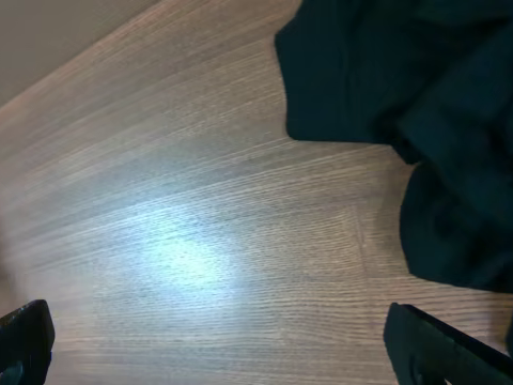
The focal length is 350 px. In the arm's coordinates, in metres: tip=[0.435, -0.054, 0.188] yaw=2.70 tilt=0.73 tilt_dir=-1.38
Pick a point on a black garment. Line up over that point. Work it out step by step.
Black garment: at (430, 76)
Spot straight below the gripper: (347, 269)
Gap right in the image ≈ 0.063 m
Gap up in the image ≈ 0.123 m
Image right, in the arm's axes = (cos(yaw), sin(yaw)) = (cos(2.70), sin(2.70)) = (-0.904, 0.427)
Image up, in the arm's axes = (-sin(yaw), cos(yaw)) = (-0.427, -0.904)
Move = gap right × image right + gap up × image up = 0.063 × (-0.904, 0.427) + 0.123 × (-0.427, -0.904) = (-0.109, -0.084) m
Goal = tip + move = (0.435, -0.054) + (-0.109, -0.084) = (0.326, -0.138) m
Distance to move = √((-0.109)² + (-0.084)²) = 0.138 m
Lined up before moving (within 0.02 m)? 0.138 ≥ 0.02, so no
